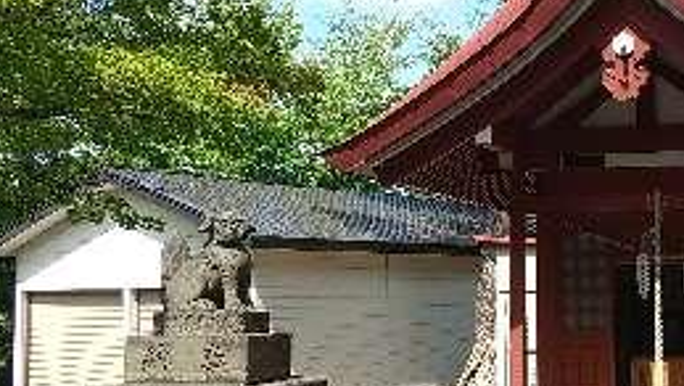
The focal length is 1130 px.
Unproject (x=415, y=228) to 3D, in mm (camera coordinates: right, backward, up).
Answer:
(1438, -21959, -690)

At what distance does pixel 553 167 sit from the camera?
447 inches

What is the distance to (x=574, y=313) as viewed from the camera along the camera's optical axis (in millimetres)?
12158

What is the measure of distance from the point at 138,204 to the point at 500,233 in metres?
6.50

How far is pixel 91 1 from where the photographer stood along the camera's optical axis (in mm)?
10267

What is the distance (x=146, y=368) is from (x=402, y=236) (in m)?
12.2

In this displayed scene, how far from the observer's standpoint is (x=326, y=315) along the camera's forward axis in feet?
63.3

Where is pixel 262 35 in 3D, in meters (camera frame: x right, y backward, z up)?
(-0.70, -10.77, 1.44)

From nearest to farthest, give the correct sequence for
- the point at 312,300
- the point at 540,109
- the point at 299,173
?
the point at 540,109 → the point at 312,300 → the point at 299,173

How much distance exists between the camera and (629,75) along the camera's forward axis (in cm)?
972

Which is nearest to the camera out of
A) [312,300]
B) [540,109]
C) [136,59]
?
[136,59]

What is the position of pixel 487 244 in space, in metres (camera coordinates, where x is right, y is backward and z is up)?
(2.27, -17.60, -0.80)

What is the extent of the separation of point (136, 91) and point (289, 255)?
9.50 meters

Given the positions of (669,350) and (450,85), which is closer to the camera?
(450,85)

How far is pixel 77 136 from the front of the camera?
399 inches

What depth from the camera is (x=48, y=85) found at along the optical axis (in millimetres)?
9272

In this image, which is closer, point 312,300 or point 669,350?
point 669,350

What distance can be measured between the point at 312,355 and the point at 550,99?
29.6ft

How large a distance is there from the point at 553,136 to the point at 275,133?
1830cm

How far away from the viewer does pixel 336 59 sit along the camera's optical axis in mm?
34365

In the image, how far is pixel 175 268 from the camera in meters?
9.18

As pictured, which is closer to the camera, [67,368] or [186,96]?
[186,96]

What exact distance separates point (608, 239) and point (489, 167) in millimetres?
1519
